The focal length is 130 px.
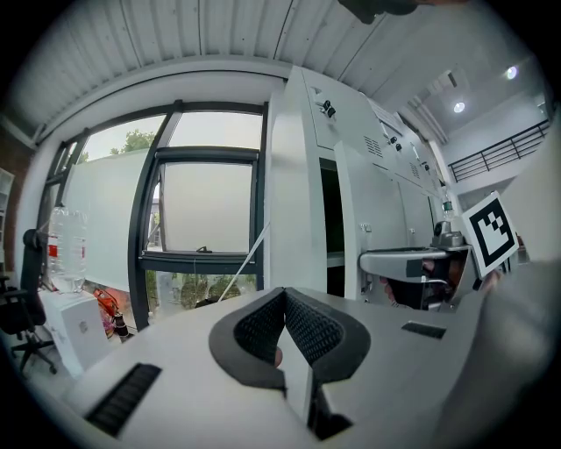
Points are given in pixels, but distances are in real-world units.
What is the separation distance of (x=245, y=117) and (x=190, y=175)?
0.81 m

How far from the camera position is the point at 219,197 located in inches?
38.94

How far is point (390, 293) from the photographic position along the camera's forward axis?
0.14 m

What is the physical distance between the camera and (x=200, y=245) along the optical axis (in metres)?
0.96

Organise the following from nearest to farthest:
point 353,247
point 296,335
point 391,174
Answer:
point 296,335 → point 353,247 → point 391,174

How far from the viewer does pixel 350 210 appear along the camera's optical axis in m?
0.18

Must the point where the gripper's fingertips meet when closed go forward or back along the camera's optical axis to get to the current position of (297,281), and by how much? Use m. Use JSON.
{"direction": "forward", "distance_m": 0.152}

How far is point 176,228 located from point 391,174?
4.403 feet

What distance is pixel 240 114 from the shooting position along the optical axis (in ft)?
3.61

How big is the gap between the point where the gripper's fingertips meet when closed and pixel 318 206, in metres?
0.16

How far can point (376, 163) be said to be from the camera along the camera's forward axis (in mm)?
301

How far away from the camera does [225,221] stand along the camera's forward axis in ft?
3.29

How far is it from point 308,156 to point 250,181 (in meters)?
0.88

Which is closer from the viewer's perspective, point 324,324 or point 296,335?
point 324,324

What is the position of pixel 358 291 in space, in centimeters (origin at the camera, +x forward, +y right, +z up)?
(15.2, 10.5, -9.2)

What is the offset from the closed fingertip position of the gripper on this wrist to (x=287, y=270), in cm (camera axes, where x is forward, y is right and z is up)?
(22.0, 0.9, -6.7)

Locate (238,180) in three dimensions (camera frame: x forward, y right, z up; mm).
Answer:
(1019, -346, 357)

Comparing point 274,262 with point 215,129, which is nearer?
point 274,262

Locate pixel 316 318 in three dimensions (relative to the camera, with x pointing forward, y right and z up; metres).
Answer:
(0.064, 0.020, -0.053)

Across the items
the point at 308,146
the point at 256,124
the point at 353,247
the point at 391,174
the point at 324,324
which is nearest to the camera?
the point at 324,324

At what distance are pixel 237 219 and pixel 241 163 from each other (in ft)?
1.52

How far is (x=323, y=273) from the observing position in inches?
8.27

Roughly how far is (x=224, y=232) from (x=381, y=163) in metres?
1.04

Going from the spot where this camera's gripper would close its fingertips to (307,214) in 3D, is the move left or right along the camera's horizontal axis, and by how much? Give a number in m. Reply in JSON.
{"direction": "right", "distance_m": 0.038}

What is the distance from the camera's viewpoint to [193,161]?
2.972 ft

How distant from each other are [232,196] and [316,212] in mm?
927

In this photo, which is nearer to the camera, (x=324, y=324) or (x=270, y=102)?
(x=324, y=324)
